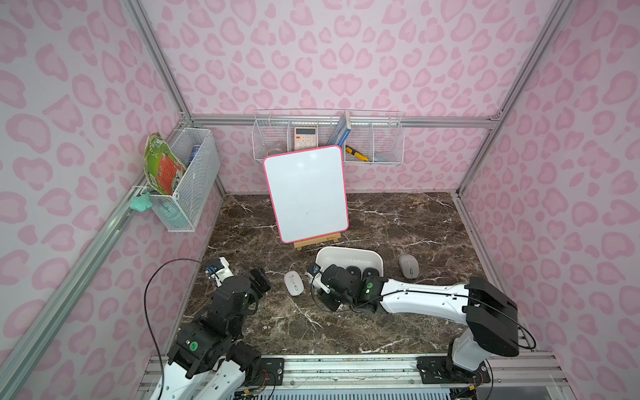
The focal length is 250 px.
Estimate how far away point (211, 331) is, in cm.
47.5
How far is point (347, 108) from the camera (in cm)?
95.5
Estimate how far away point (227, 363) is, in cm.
63.6
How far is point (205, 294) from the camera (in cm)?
91.4
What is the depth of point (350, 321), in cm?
84.4
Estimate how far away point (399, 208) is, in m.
1.170
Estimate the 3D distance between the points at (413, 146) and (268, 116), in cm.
61.8
